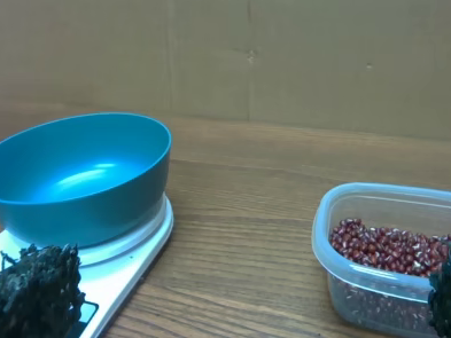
Q1. Where should a robot be, left or right of the bowl at (67, 181), to push it away from the side edge of the picture it's nearest?
A1. Left

Q2. If an object sitting exactly at the photo's centre swapped places with the scale at (118, 261), which way would the scale at (118, 261) move, left or right?
A2. Right

Q3. If the camera pans right, does the bowl at (67, 181) leave the frame earlier or later than whatever is at the centre right now?
A3. Earlier

